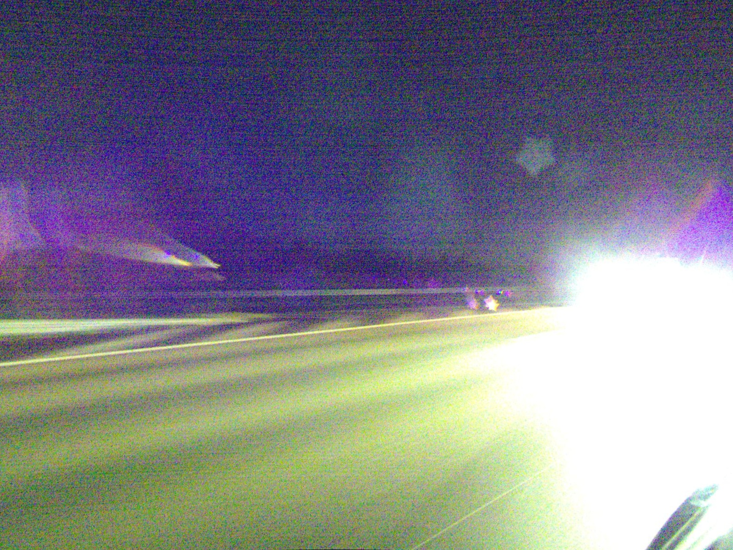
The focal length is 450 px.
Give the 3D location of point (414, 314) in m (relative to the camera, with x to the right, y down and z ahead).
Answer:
(1.75, 1.39, 16.86)

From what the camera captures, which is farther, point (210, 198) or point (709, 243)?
point (709, 243)

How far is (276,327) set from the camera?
12.4m

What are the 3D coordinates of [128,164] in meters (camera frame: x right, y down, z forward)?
(-13.15, -5.87, 24.21)

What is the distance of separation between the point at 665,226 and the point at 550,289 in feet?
122

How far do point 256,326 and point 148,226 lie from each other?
583 inches

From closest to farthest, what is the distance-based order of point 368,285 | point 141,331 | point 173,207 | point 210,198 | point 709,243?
point 141,331, point 173,207, point 210,198, point 368,285, point 709,243

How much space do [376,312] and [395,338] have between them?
6887 millimetres

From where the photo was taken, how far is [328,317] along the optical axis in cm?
1534

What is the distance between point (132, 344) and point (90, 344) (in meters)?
1.05

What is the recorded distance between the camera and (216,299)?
2339 cm

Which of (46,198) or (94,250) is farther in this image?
(94,250)

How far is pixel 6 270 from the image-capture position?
802 inches

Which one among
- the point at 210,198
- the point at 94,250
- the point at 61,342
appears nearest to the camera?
the point at 61,342

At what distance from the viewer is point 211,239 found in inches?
1002

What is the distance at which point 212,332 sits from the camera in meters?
11.4

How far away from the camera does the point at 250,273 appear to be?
26.2 m

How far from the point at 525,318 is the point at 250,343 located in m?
9.85

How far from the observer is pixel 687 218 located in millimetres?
78287

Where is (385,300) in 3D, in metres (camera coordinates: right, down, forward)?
(1.10, 1.45, 26.88)

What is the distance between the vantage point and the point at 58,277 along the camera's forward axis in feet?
69.6

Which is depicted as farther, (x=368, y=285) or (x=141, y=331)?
(x=368, y=285)

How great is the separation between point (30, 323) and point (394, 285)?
22.0 meters
